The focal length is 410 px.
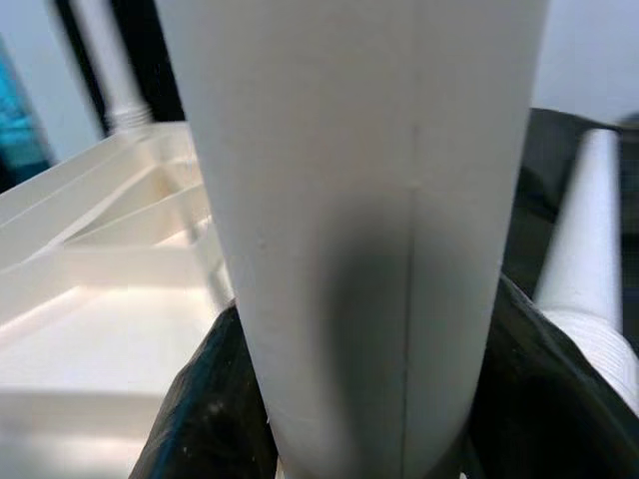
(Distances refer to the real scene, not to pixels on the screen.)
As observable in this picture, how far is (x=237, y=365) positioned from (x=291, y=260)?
22 mm

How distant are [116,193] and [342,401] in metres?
0.325

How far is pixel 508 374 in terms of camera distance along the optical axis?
58 mm

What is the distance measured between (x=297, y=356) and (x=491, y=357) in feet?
0.097

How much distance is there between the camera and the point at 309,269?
5.1cm

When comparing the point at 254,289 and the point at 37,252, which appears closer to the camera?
the point at 254,289

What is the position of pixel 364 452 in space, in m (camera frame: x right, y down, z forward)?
(0.007, 0.032, 0.058)

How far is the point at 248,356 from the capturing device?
0.208 feet

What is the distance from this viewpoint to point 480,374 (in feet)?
0.199

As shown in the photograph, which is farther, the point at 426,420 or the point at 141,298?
the point at 141,298

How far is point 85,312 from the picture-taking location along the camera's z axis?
0.224m

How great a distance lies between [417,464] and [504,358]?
0.068 feet

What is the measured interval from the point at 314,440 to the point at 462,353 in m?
0.025

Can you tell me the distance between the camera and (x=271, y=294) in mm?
52

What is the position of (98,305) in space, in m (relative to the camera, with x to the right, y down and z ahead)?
(-0.126, 0.041, 0.229)

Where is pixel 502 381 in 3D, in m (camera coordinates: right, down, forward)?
(0.026, 0.021, 0.058)

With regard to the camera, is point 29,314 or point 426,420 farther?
point 29,314

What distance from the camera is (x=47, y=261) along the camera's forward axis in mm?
246

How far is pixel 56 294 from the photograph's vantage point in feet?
0.776

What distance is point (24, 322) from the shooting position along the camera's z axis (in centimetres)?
21.7

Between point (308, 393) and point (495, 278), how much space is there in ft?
0.099
